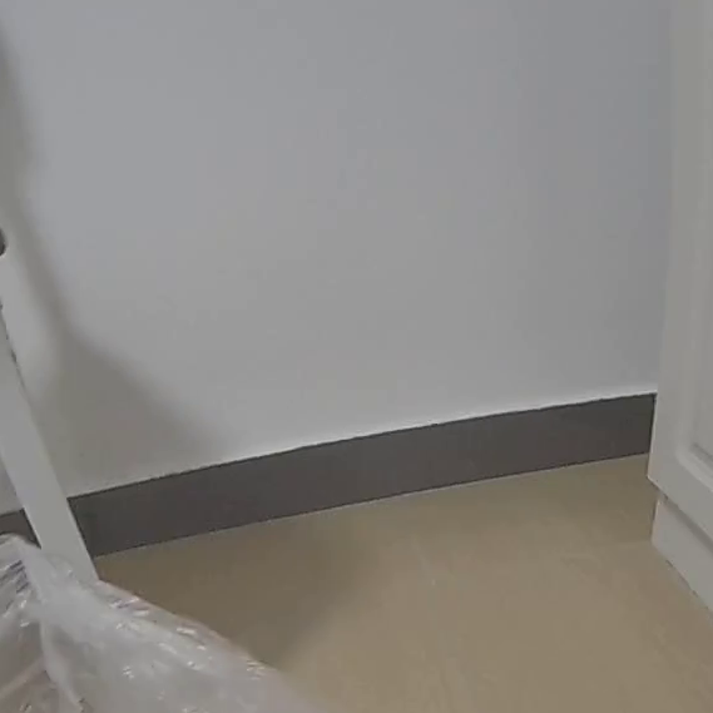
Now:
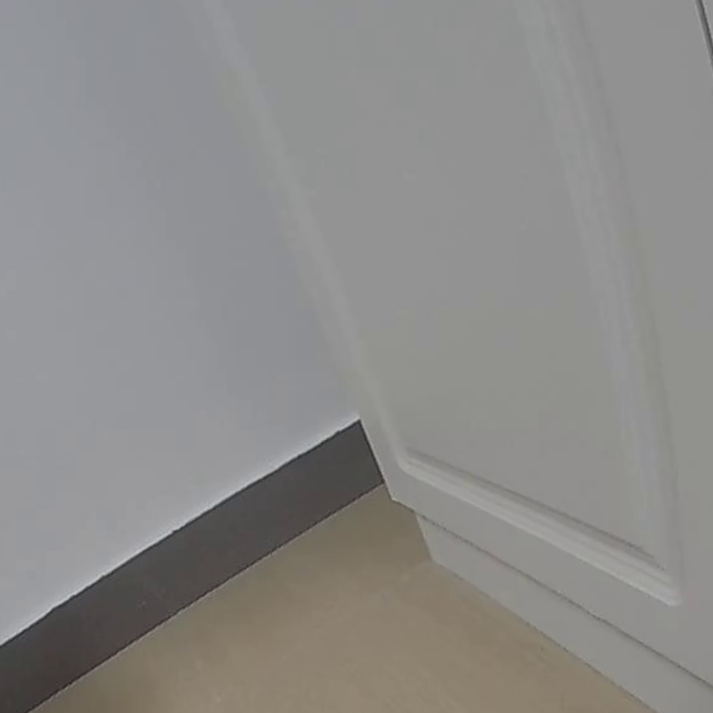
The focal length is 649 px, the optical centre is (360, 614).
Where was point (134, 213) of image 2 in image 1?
[520, 139]
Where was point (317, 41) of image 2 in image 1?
out of view
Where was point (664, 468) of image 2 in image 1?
out of view
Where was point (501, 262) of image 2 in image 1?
out of view
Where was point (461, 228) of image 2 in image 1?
out of view
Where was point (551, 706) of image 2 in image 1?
out of view
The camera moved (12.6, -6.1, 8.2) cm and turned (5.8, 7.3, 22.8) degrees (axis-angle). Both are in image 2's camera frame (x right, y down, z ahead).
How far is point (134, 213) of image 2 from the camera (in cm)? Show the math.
Same point in image 1: (520, 139)
Lens distortion: too large to triangulate
Estimated depth ≈ 58.7 cm
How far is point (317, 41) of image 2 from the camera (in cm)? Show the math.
Same point in image 1: out of view, so can't triangulate
Estimated depth ≈ 28.2 cm
